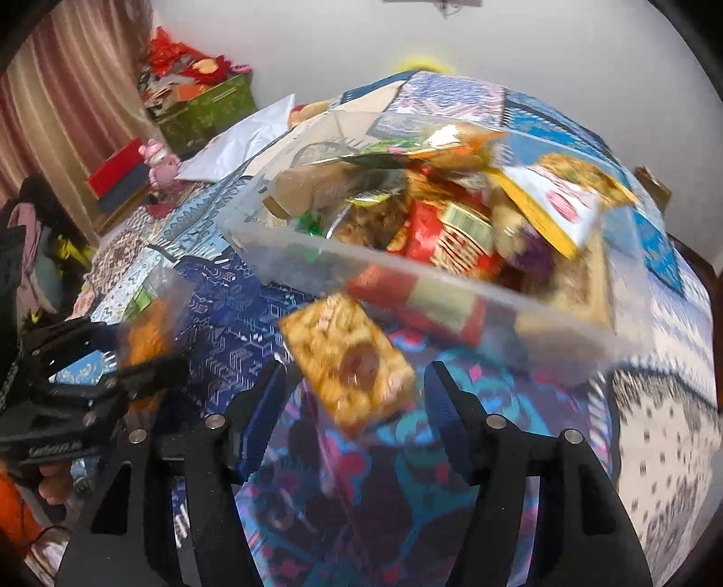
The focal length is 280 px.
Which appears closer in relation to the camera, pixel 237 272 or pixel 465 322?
pixel 465 322

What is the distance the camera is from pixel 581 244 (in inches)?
3.71

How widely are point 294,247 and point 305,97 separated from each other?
1551 millimetres

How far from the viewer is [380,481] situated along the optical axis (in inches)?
4.56

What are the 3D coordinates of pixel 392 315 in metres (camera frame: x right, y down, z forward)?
(0.023, 0.010, 0.167)

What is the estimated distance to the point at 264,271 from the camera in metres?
0.199

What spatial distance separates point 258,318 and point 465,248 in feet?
0.482

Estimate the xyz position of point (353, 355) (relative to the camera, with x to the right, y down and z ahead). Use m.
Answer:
(0.000, 0.026, 0.132)

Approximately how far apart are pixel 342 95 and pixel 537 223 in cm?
65.2

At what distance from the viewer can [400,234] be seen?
0.173 metres

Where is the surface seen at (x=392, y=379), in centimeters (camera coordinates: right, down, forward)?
(1.7, 3.6, 12.1)

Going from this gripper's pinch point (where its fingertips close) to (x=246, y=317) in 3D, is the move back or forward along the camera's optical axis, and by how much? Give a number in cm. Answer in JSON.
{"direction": "forward", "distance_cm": 7.0}

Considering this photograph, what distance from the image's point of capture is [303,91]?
1194 millimetres

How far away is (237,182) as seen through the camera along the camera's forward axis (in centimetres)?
33.6

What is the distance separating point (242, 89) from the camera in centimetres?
117.0

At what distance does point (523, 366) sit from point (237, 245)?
199 millimetres

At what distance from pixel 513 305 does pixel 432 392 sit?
4.6 cm

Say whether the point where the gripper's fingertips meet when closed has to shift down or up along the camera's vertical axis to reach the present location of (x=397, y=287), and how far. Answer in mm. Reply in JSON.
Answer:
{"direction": "up", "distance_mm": 42}

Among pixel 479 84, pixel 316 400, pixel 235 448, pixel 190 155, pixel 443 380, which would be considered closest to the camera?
pixel 235 448

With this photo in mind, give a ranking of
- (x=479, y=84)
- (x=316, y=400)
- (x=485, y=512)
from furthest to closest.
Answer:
1. (x=479, y=84)
2. (x=316, y=400)
3. (x=485, y=512)

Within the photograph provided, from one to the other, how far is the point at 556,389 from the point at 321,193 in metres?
0.193

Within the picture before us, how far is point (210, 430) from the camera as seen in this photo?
0.070 m

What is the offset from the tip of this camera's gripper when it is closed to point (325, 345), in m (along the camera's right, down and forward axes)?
(-0.015, -0.014, 0.009)

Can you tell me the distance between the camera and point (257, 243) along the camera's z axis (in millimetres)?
157

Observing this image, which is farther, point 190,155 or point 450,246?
point 190,155

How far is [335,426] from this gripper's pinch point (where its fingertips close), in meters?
0.034

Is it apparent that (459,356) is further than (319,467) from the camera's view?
Yes
